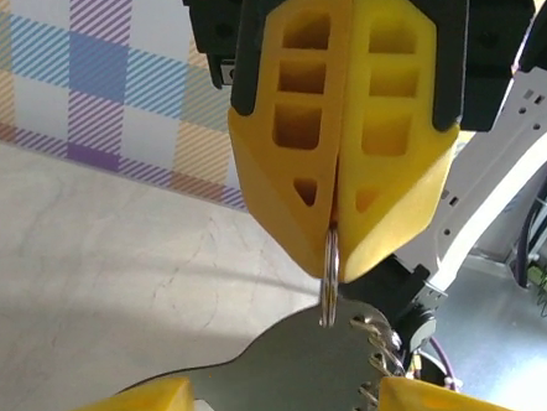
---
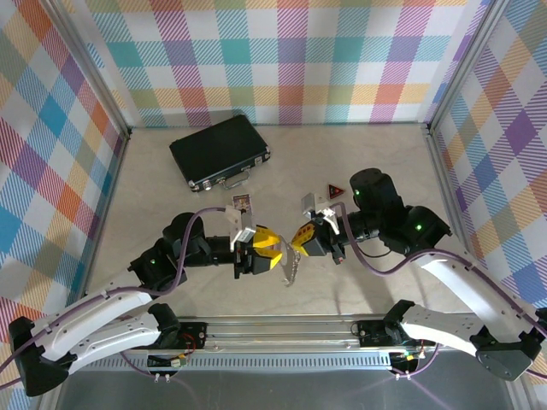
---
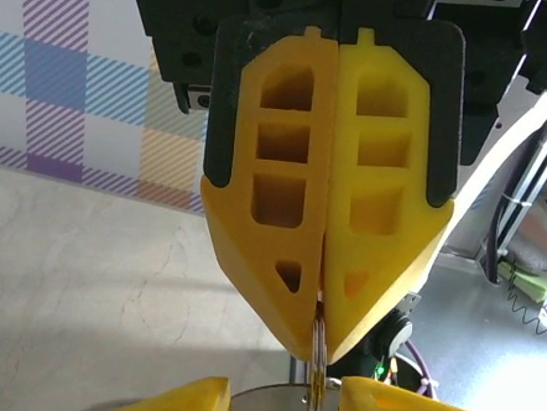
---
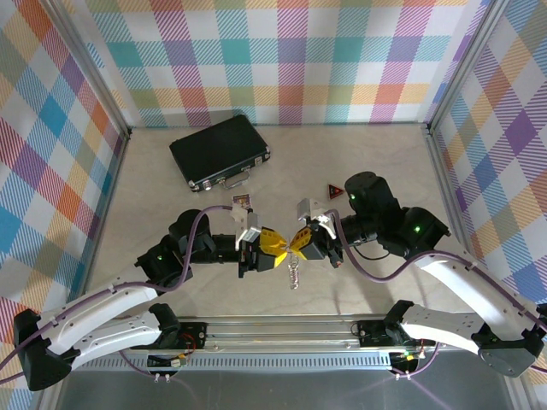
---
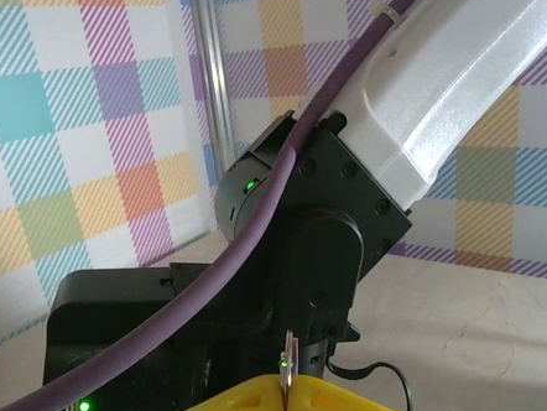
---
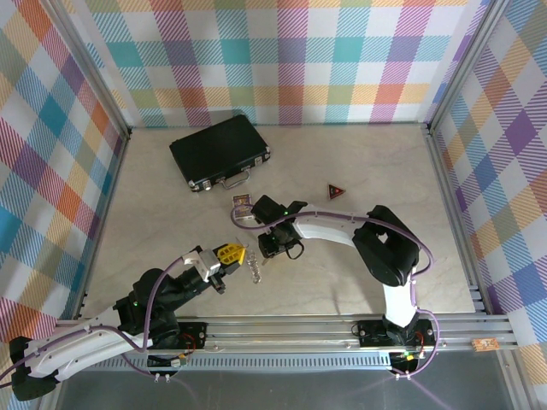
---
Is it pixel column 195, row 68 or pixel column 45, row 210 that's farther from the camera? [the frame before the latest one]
Farther: pixel column 195, row 68

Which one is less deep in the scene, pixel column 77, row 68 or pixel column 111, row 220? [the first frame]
Pixel column 111, row 220 is in front.

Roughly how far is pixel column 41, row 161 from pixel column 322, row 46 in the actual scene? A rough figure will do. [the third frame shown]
It's about 30 inches.

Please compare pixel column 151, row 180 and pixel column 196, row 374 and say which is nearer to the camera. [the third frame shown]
Pixel column 196, row 374 is in front.

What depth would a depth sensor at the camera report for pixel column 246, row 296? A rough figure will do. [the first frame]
Maybe 22 inches.

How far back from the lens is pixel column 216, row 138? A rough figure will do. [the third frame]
4 inches or so.

